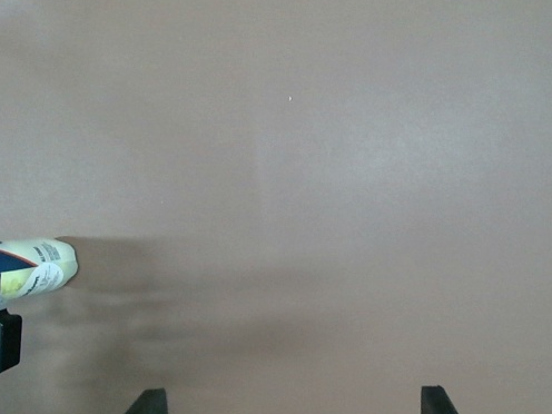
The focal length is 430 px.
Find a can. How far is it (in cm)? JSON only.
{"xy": [35, 266], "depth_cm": 52.5}
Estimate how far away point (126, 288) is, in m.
0.617
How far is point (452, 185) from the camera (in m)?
0.597
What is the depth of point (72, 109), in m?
0.596
